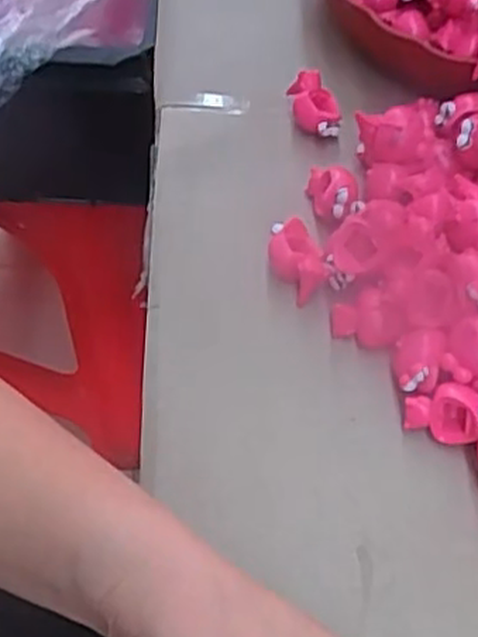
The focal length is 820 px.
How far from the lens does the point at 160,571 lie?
0.252 meters

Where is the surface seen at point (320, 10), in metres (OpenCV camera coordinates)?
(0.049, -0.183, 0.494)

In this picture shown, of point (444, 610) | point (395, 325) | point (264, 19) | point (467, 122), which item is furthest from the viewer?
point (264, 19)

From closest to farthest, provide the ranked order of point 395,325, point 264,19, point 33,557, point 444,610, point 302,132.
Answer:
point 33,557 < point 444,610 < point 395,325 < point 302,132 < point 264,19

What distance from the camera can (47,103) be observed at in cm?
65.4

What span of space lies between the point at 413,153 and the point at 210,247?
10.8 centimetres

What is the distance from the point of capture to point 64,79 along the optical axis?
2.053 feet

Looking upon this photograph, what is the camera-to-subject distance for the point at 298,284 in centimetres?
36.9

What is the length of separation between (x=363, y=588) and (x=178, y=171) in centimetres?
22.9

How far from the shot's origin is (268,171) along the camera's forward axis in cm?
43.0

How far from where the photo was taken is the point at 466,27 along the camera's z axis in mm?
421

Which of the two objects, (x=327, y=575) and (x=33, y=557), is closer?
(x=33, y=557)

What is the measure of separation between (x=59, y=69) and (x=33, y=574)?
0.441 m

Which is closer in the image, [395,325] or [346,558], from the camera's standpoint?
[346,558]

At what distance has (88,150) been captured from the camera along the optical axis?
70.3cm

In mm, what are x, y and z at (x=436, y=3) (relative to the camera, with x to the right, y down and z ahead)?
(100, -158, 417)

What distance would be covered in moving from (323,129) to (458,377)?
165 millimetres

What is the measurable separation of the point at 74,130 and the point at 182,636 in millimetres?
525

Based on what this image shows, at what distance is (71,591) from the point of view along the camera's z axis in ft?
0.871

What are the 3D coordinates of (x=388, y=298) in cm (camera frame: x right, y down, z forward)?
(6.4, -0.8, 35.2)

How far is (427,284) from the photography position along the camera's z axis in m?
0.349

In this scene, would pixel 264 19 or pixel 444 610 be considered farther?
pixel 264 19

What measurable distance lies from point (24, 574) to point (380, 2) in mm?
344
